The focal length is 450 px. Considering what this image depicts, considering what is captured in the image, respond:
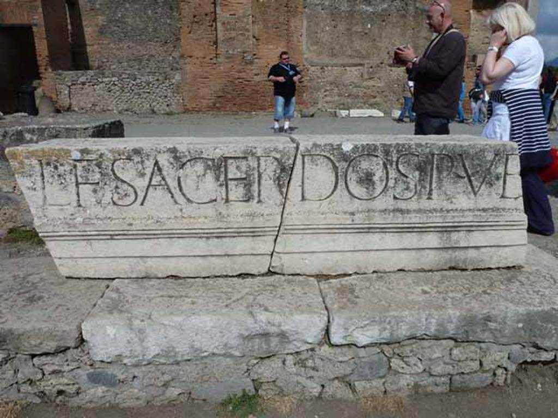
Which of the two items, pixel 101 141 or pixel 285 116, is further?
pixel 285 116

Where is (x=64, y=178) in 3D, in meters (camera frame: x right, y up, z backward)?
(-1.05, 0.15, -2.19)

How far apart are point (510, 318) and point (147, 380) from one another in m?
1.68

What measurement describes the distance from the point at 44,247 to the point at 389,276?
244 centimetres

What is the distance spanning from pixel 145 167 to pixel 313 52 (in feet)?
45.2

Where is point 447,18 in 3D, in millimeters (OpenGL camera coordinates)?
(1219, 1376, -3246)

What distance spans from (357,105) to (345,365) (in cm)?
1359

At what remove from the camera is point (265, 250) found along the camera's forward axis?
2.35 metres

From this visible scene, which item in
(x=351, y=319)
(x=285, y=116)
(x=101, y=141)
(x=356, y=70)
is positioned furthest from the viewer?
(x=356, y=70)

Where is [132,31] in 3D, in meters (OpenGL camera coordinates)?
(-5.47, 6.60, -16.72)

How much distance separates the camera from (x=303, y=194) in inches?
89.1

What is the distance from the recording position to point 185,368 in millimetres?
2059

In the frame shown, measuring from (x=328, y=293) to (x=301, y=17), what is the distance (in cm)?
1315

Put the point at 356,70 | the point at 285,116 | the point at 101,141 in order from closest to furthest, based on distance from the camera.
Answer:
the point at 101,141
the point at 285,116
the point at 356,70

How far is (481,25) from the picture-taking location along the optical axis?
50.2ft

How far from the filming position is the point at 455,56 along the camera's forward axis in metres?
3.17

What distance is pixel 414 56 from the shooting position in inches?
129

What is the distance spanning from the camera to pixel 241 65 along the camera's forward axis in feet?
44.6

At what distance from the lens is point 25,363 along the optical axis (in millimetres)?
2027

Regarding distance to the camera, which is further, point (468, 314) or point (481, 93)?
point (481, 93)

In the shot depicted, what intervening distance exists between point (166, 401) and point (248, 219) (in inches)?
36.9

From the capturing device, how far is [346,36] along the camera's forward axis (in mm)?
14836

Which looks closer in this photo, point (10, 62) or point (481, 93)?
point (481, 93)
